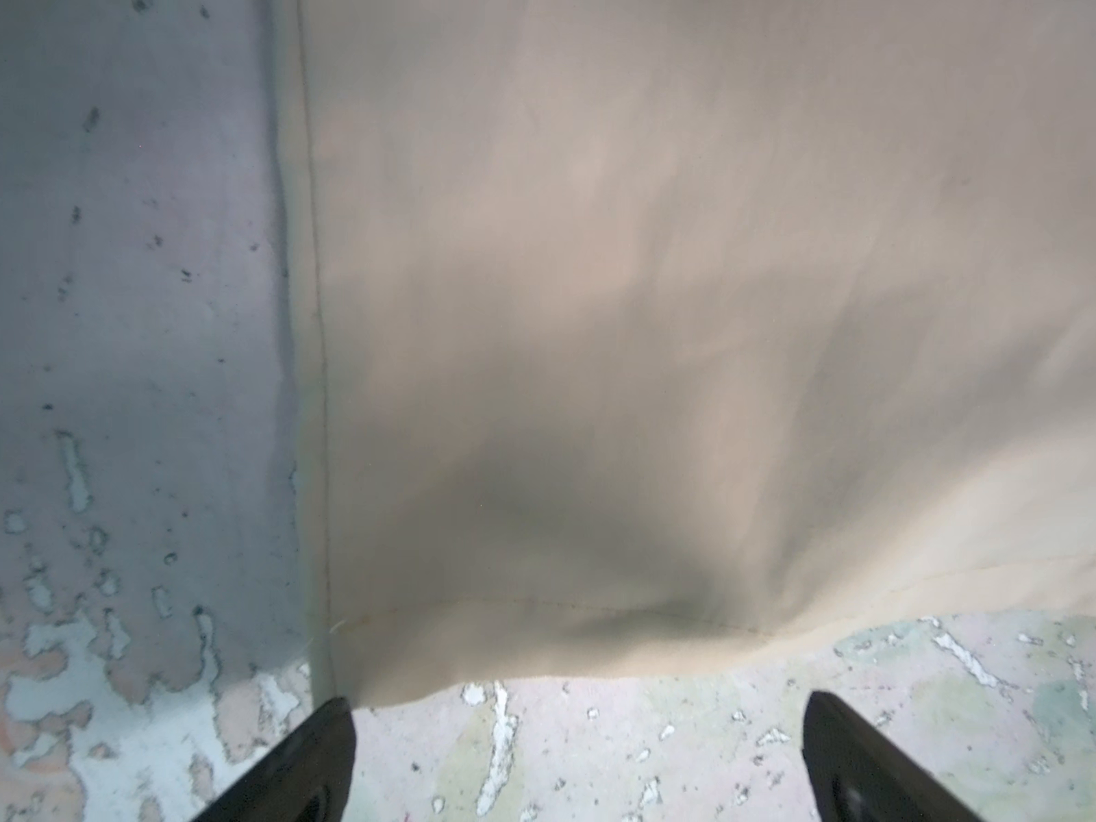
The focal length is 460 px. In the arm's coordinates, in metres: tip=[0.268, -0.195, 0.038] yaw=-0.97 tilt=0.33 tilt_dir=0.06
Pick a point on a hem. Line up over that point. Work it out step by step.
Hem: at (486, 642)
Going straight down, the gripper lands at: (554, 626)
Offset right in the picture: about -0.018 m
Offset up in the picture: about -0.002 m
Picture right, in the arm's axes = (cos(yaw), sin(yaw)) = (cos(-0.97), sin(-0.97)) = (0.565, -0.825)
Picture up, in the arm's axes = (-sin(yaw), cos(yaw)) = (0.825, 0.565)
Move = offset right * picture right + offset up * picture up = -0.018 * (0.565, -0.825) + (-0.002) * (0.825, 0.565) = (-0.012, 0.014) m
Goal = tip + move = (0.268, -0.195) + (-0.012, 0.014) = (0.256, -0.181) m
Length of the move = sqrt((-0.012)^2 + 0.014^2) = 0.018 m
Lined up already (within 0.02 m)? 0.018 < 0.02, so yes
